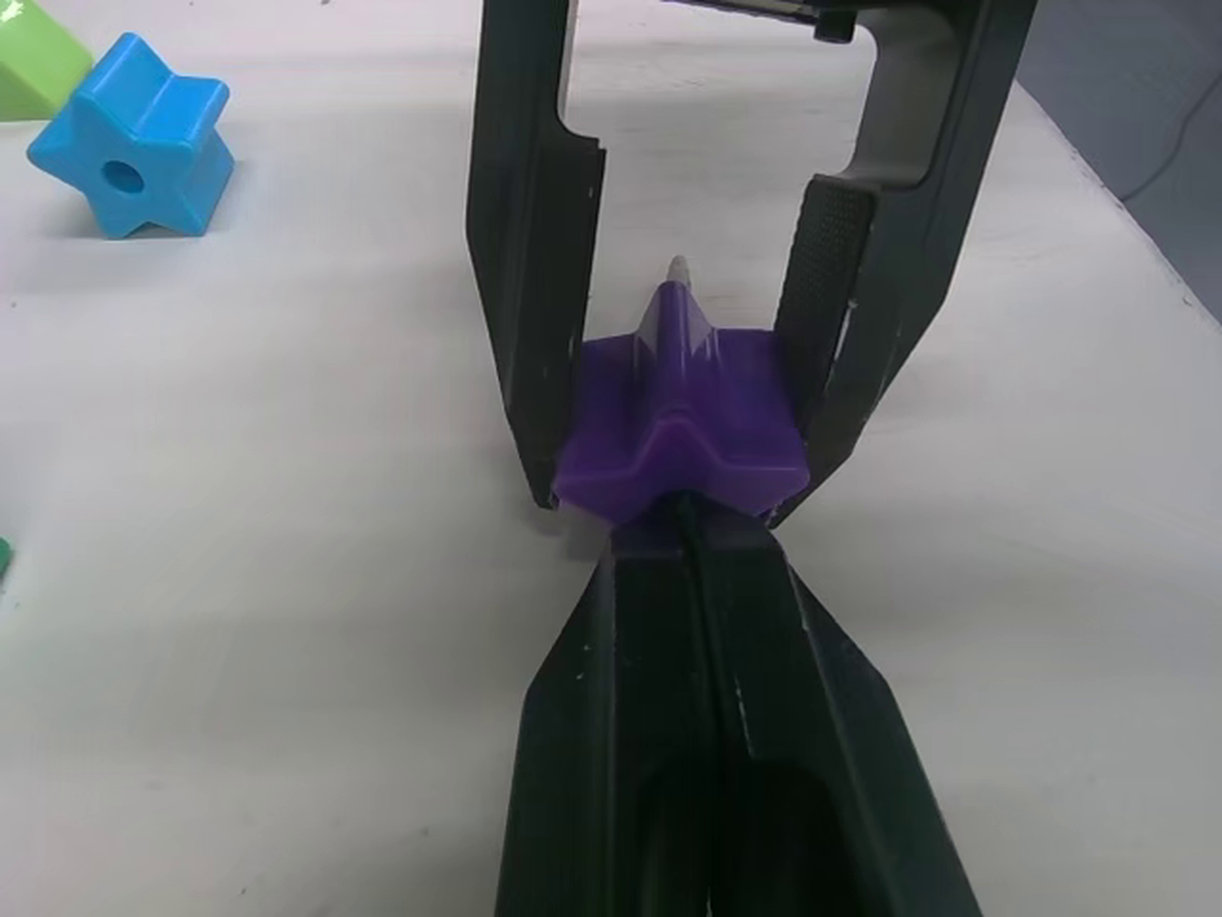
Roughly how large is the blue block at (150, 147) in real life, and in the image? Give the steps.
True span ≈ 3.8 cm
Endpoints: (96, 214), (206, 79)
Span in the image = √((206 - 96)² + (214 - 79)²) = 174 px
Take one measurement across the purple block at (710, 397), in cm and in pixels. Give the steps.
True span ≈ 2.8 cm
Endpoints: (574, 405), (786, 394)
Span in the image = √((786 - 574)² + (405 - 394)²) = 212 px
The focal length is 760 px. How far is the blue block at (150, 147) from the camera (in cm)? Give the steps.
Depth = focal length × true span / span in the image = 760 × 3.8 / 174 = 16.6 cm
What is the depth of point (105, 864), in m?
0.089
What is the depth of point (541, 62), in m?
0.078
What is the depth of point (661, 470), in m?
0.091
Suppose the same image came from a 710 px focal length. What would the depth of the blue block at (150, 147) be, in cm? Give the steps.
Depth = focal length × true span / span in the image = 710 × 3.8 / 174 = 15.5 cm
